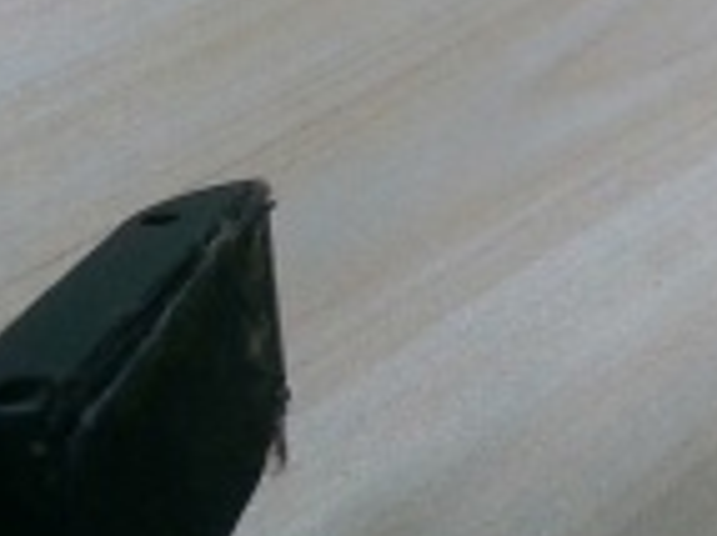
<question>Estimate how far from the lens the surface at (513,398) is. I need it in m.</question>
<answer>0.13m.</answer>
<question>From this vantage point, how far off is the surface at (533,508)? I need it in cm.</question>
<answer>12cm.</answer>
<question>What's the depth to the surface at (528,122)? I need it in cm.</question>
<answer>15cm.</answer>
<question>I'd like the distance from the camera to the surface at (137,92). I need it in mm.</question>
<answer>155mm.</answer>
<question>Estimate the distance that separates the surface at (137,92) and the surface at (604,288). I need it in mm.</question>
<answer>68mm.</answer>
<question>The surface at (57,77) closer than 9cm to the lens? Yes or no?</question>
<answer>No.</answer>
